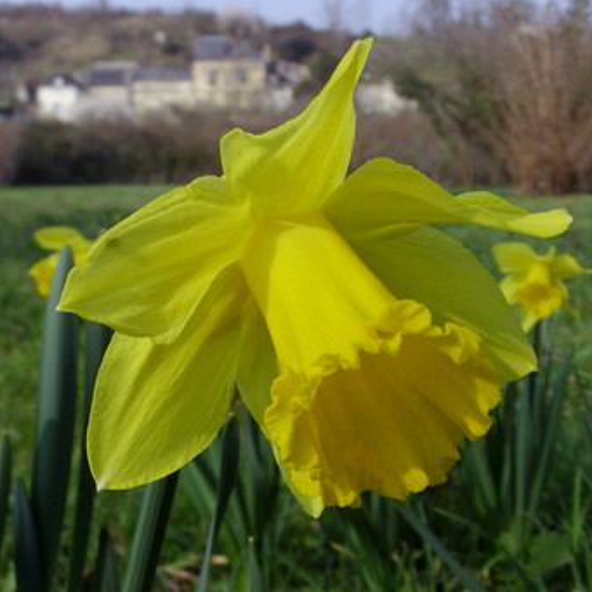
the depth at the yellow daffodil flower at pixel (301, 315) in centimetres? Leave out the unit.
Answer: 21.1
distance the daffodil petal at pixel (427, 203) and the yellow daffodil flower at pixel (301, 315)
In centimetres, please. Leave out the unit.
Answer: 2.9
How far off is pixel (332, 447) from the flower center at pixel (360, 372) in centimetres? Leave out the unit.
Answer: 1.4
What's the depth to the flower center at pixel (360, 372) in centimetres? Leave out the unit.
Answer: 21.2
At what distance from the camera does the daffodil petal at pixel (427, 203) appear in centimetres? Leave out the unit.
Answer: 21.0
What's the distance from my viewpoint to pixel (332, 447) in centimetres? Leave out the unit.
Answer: 21.0
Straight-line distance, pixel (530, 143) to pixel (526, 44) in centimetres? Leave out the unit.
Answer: 2.2
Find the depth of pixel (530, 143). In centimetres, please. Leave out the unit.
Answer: 27.8
